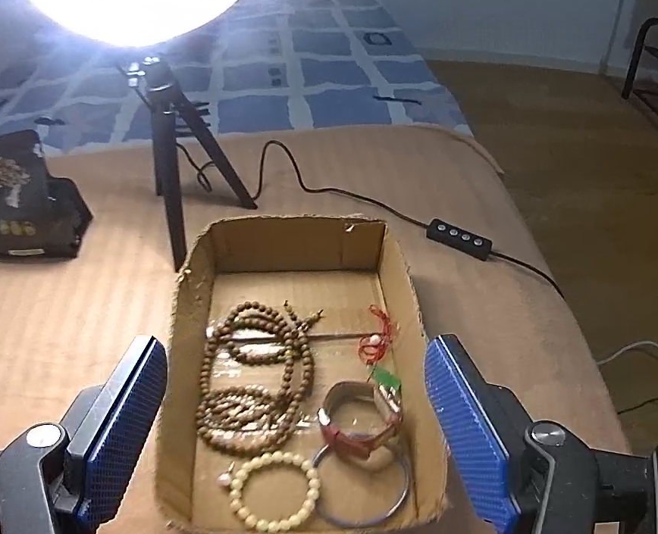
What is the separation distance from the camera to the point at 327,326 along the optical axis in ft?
1.303

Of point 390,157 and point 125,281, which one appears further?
point 390,157

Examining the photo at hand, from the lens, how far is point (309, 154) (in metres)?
0.590

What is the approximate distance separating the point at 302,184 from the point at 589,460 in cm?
49.9

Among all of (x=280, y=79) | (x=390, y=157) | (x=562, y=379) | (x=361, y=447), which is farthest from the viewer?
(x=280, y=79)

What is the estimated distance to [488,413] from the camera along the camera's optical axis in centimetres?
8.7

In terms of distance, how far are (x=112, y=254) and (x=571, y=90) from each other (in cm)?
175.6

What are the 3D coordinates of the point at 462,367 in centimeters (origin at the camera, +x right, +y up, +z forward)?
(3.1, -2.4, 10.3)

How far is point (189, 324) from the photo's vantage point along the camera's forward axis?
0.353 meters

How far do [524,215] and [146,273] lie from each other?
2.941 feet

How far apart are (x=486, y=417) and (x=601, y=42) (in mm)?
2162

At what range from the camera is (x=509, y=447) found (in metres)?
0.077

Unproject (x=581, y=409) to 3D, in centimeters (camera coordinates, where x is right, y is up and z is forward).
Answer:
(21.9, -12.7, 34.9)

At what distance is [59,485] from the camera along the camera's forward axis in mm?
66

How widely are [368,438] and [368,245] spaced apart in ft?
0.581

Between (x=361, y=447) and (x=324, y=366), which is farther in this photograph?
(x=324, y=366)

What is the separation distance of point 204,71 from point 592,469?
891mm

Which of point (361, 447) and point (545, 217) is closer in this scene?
point (361, 447)

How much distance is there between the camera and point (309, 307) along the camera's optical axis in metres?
0.411

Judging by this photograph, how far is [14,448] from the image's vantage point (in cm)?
6.7

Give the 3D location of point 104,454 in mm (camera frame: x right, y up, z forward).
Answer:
(-41, -36, 75)

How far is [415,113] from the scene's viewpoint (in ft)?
2.284

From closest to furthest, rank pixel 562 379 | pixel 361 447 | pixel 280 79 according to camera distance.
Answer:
pixel 361 447 < pixel 562 379 < pixel 280 79
